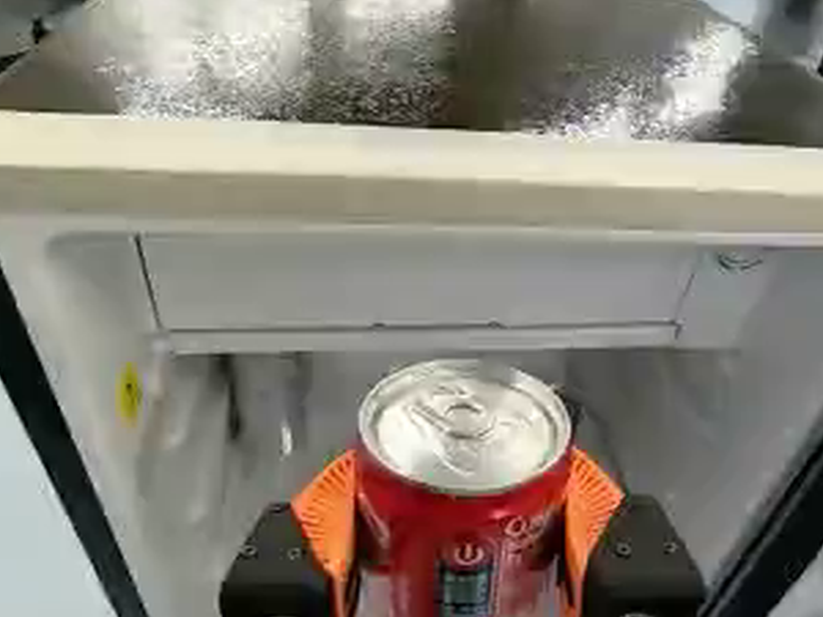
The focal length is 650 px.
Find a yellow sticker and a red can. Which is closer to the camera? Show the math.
Yellow sticker: pixel (133, 379), depth ~ 35.2 cm
Red can: pixel (467, 437), depth ~ 15.9 cm
Depths: 15.9 < 35.2
Answer: red can
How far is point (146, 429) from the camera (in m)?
0.376
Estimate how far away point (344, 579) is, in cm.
15.3
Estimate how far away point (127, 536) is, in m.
0.360
